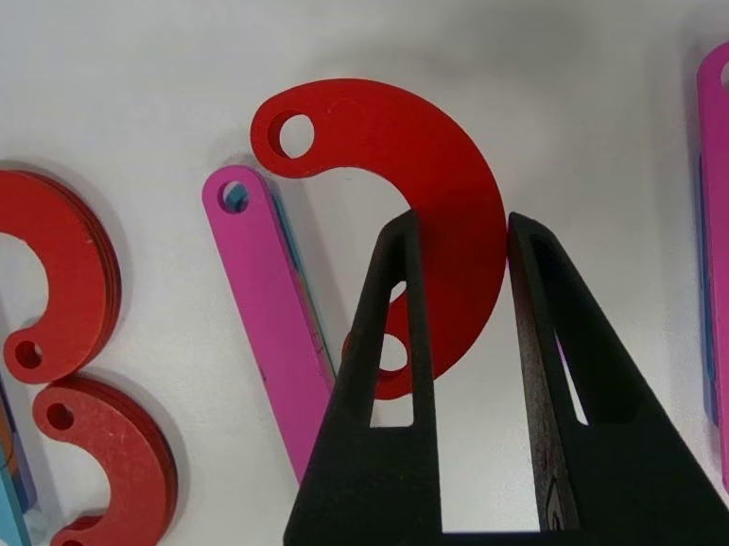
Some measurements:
As seen in the photo, which lies farther from the camera: pixel (60,318) or pixel (608,492)? Answer: pixel (60,318)
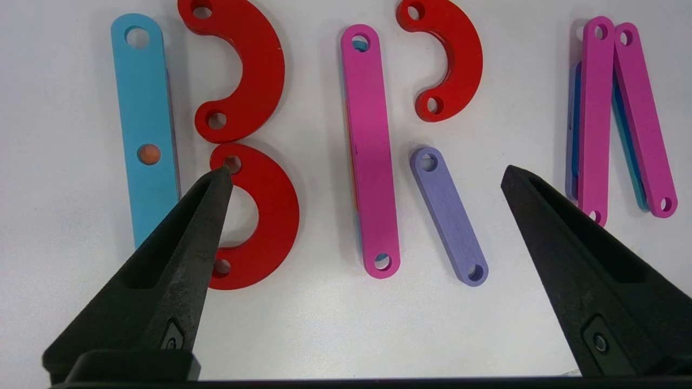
As seen in the photo, which lies farther from the camera: the pink strip at (371,152) or the blue strip at (143,129)? Answer: the pink strip
